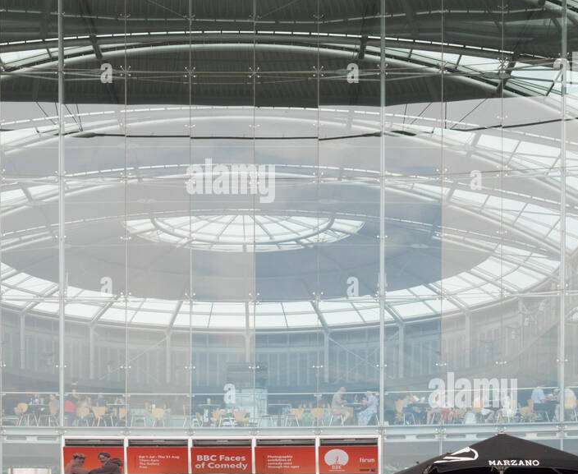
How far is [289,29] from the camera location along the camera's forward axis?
2930 cm

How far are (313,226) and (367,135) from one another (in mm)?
2455

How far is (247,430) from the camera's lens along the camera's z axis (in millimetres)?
27767

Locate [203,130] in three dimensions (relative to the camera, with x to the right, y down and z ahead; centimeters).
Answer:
(-196, -244, 2875)

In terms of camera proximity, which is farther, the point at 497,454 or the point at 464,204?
the point at 464,204

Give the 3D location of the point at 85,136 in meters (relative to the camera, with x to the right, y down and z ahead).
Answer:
(-4.63, -2.28, 28.59)

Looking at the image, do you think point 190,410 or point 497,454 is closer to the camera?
point 497,454

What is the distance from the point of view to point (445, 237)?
93.5ft

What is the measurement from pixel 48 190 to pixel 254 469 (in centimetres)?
775

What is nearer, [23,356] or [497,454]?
[497,454]

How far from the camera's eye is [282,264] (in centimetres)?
2824

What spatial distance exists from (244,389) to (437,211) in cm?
590

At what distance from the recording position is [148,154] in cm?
2858

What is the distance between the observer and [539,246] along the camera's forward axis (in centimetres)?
2858

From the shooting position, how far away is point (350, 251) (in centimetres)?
2841

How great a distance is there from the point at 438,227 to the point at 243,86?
5.48 metres

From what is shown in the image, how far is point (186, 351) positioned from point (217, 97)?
5854mm

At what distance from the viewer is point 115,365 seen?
2780 centimetres

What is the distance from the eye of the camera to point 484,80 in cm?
2919

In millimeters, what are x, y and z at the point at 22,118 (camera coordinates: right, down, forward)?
(-6086, -2701, 28590)

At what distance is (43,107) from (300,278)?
7050 millimetres
